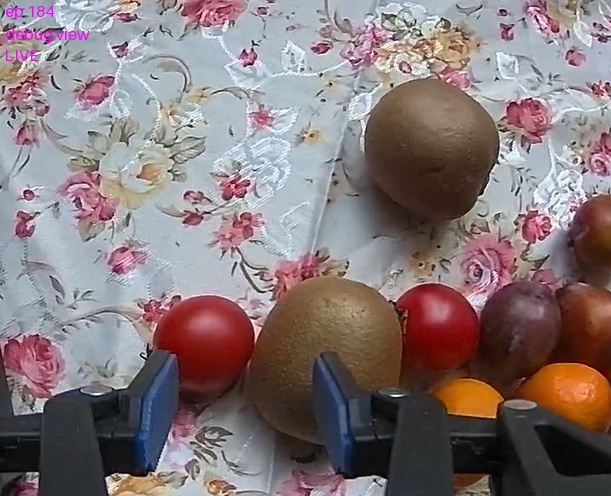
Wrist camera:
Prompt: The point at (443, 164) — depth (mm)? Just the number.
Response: 207

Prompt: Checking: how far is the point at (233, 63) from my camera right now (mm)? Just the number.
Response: 244

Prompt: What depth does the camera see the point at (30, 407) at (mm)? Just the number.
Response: 197

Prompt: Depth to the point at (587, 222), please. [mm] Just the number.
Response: 232

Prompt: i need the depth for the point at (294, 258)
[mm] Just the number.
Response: 227

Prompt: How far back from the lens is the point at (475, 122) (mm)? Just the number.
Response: 210

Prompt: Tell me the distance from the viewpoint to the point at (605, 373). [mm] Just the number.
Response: 214

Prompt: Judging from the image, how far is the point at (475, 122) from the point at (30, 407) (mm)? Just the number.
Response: 201

